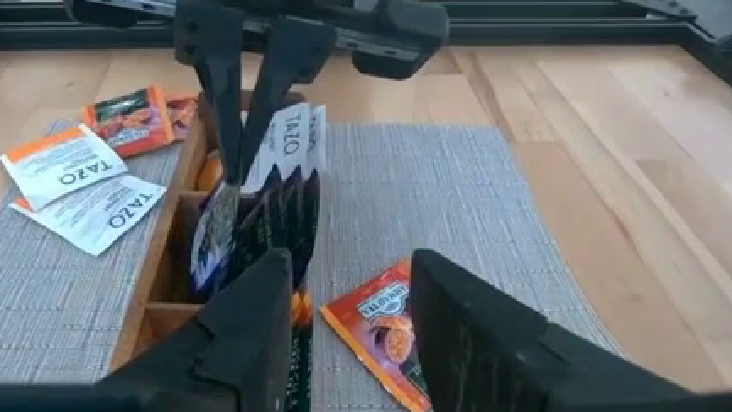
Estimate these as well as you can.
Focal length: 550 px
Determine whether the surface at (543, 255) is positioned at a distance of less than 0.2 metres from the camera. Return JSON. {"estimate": false}
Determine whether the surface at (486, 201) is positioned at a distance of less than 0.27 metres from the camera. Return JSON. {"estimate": false}
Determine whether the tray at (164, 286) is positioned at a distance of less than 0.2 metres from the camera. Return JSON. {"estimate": false}
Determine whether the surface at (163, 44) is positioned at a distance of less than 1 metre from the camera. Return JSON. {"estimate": true}
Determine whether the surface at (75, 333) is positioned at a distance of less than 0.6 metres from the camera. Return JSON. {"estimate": true}
